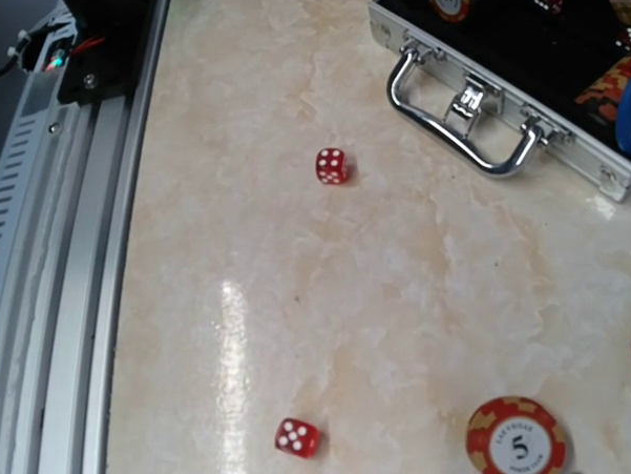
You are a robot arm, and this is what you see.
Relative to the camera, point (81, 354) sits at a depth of 11.6 in.
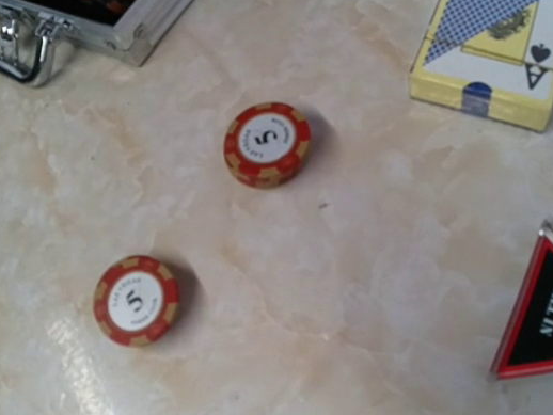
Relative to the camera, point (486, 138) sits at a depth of 9.4 in.
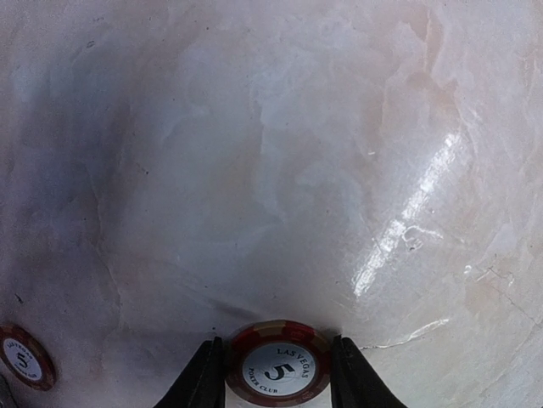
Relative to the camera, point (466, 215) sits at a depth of 3.5 in.
